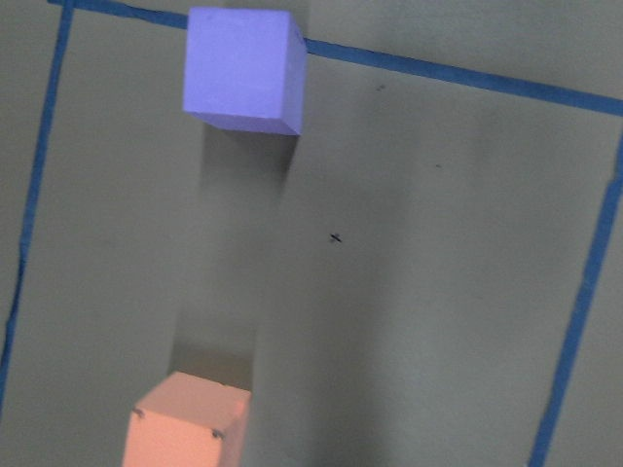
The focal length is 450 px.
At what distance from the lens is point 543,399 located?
29.9 cm

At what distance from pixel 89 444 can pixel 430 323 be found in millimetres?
279

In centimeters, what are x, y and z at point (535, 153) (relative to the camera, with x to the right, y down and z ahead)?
(14.4, -5.1, 29.1)

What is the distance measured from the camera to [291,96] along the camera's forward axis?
277 millimetres

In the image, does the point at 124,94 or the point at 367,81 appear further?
the point at 124,94

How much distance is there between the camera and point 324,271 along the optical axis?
31.6cm

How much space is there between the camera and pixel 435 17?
296mm

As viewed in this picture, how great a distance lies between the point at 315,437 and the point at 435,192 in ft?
0.63

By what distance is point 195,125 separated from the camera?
325mm

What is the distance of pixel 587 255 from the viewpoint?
290 millimetres

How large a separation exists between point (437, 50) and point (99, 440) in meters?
0.38

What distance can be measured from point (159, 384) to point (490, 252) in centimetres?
25.8

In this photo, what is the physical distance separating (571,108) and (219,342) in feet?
0.94

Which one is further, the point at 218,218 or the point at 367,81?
the point at 218,218

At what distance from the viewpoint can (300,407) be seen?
0.32 metres

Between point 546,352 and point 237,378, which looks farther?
point 237,378

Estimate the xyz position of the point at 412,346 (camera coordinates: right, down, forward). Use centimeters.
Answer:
(6.8, 7.9, 31.0)

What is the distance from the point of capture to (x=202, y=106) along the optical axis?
0.26m

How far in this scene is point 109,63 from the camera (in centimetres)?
33.2

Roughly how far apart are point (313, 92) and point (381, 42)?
56mm

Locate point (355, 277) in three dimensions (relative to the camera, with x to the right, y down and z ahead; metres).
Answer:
(0.030, 0.032, 0.313)
